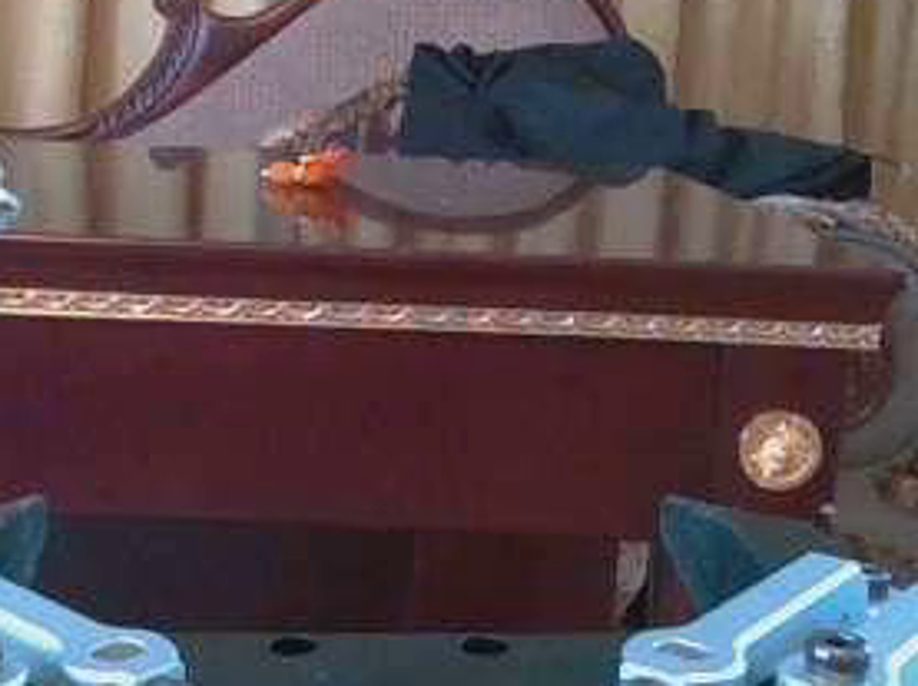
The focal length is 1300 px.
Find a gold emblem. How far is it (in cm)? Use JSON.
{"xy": [783, 445], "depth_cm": 66.7}
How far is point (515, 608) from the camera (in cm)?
111.7
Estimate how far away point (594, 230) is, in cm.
74.7
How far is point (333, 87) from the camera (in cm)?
214.2
